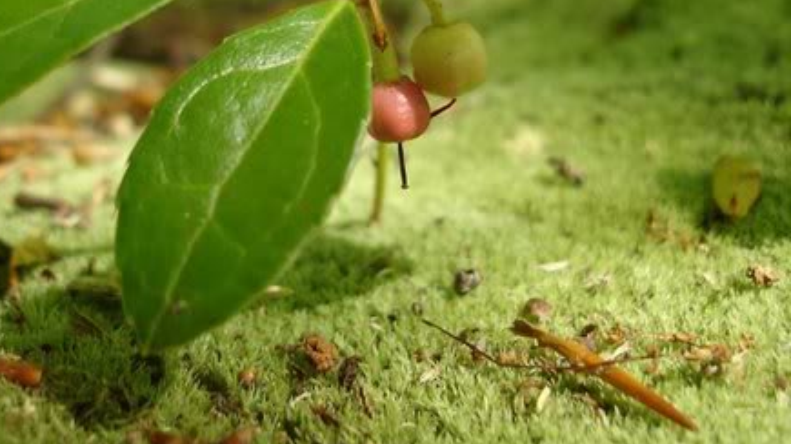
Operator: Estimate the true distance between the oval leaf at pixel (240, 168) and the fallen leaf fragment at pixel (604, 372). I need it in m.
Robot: 0.037 m
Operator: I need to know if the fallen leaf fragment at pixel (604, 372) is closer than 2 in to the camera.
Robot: no
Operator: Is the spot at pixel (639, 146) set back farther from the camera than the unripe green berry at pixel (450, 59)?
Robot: yes
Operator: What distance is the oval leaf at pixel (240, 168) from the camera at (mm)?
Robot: 113 mm
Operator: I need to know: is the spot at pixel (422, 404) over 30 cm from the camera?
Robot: no
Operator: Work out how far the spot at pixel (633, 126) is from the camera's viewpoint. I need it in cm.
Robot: 17.3 cm
